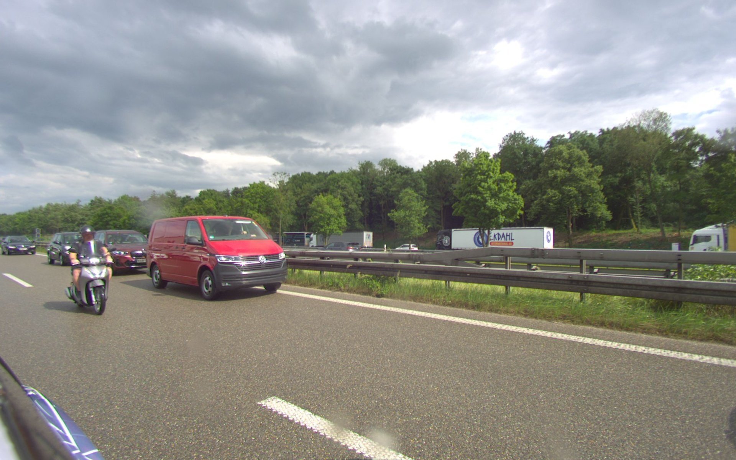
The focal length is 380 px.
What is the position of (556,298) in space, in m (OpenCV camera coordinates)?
(3.46, 1.20, 6.82)

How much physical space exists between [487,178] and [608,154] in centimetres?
3056

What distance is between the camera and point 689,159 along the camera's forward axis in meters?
47.9

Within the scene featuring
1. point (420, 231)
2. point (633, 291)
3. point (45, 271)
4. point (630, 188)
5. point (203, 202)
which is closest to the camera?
point (633, 291)

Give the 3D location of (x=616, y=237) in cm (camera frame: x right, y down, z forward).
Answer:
(3657, 128, 5504)

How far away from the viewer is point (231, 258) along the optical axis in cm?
823

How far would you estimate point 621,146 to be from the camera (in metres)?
54.7

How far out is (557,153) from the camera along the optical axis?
51.9 metres

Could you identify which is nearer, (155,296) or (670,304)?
(670,304)

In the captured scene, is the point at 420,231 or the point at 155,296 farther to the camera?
the point at 420,231

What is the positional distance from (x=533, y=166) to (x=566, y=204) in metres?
18.2

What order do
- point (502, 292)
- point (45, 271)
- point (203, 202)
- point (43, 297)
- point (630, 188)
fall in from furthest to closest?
point (203, 202) → point (630, 188) → point (45, 271) → point (43, 297) → point (502, 292)

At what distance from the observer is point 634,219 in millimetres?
64819

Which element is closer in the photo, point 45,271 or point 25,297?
point 25,297

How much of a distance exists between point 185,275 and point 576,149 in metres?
55.9

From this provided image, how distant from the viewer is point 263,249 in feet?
29.0

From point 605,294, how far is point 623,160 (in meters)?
62.4

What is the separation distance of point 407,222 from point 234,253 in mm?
37939

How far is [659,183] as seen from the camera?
55.8 meters

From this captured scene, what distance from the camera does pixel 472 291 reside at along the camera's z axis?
7769 millimetres

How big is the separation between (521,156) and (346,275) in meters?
62.7

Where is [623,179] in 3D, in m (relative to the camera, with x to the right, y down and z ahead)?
(39.81, -7.25, 58.25)

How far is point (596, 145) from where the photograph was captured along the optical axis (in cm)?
6072
